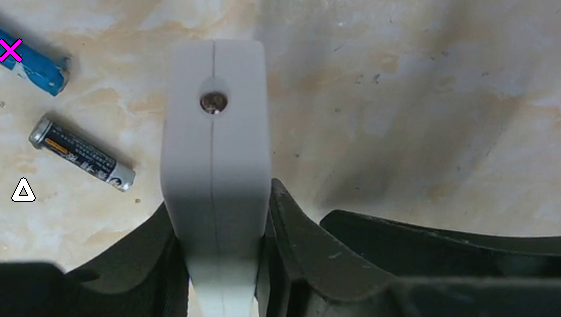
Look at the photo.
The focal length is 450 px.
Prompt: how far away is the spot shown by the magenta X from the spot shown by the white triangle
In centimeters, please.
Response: 6.5

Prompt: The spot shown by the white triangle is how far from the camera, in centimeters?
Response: 17.7

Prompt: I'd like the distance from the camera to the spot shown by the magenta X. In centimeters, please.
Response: 13.7

